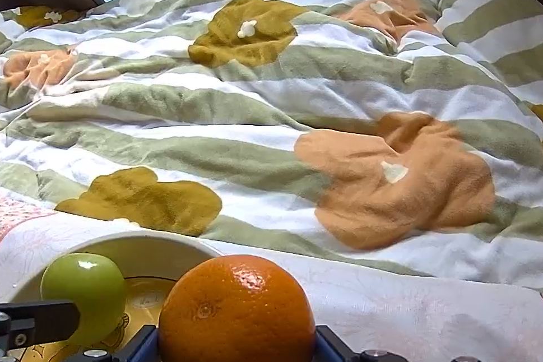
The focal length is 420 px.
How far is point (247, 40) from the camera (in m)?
0.785
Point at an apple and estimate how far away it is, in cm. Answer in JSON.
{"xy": [90, 281], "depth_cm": 23.0}
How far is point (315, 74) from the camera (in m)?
0.652
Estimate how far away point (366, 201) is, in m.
0.504
